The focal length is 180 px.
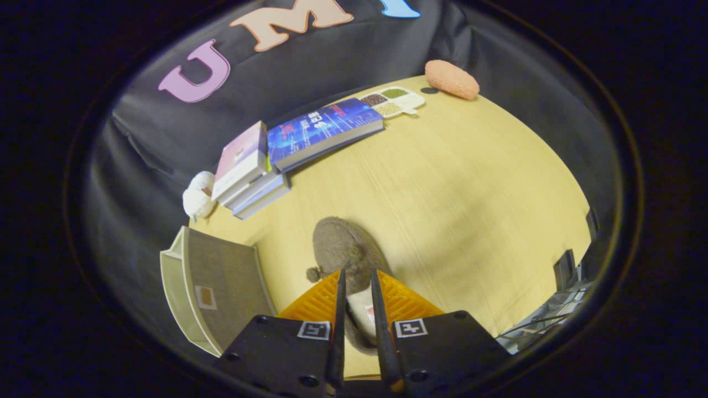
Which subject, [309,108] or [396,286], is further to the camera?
[309,108]

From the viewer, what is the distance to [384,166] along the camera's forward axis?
13.04 inches

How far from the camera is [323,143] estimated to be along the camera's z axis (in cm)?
34.9

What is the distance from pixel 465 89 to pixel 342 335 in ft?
1.893

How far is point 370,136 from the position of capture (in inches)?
14.96

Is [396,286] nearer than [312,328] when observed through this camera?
No

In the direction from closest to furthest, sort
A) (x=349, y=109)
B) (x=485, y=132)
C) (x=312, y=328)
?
1. (x=312, y=328)
2. (x=485, y=132)
3. (x=349, y=109)

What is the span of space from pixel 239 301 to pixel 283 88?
30.54 inches

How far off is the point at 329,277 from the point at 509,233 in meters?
0.271

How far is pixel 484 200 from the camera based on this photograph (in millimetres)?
245

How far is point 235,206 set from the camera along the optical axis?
1.172 ft

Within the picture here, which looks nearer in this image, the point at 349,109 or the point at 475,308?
the point at 475,308

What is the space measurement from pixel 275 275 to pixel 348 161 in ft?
0.979

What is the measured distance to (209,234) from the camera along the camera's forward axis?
0.418 meters

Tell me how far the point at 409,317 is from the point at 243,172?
1.268ft

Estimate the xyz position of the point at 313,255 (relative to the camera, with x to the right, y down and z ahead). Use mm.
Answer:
(-78, 96, 294)

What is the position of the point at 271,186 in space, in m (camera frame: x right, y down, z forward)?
(-0.187, -0.050, 0.355)

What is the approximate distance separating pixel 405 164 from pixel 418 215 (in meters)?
0.116

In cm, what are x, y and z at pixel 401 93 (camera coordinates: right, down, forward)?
(12.5, -38.1, 42.7)

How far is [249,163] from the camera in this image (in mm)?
323

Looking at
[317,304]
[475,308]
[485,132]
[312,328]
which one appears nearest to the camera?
[312,328]

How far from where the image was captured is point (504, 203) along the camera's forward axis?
0.759 feet

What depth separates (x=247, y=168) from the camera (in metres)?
0.316
